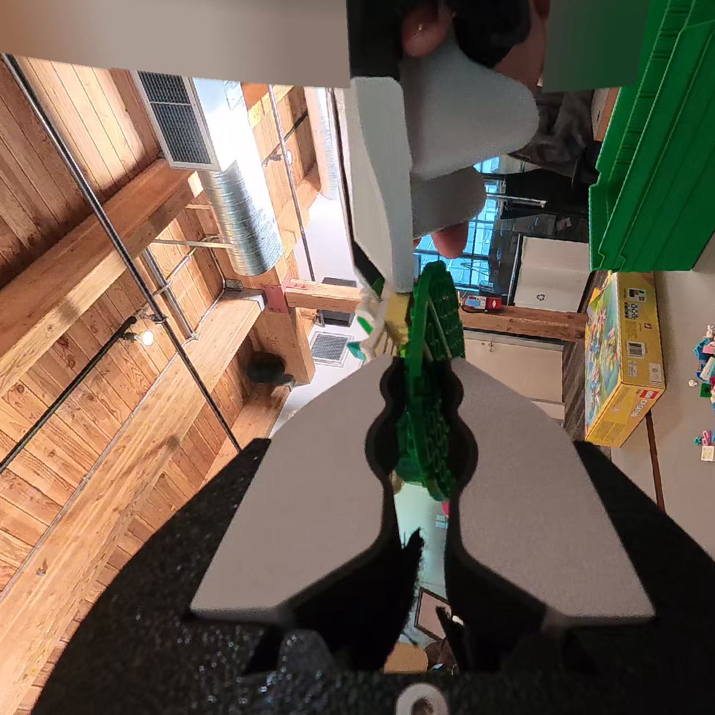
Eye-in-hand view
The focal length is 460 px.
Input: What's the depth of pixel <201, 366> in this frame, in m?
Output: Roughly 3.892 m from the viewpoint.
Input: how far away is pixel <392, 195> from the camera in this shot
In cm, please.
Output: The camera is 13.1 cm from pixel <392, 195>.
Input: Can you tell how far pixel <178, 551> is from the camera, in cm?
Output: Maybe 7.3 cm.
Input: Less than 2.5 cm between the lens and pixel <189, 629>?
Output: nope
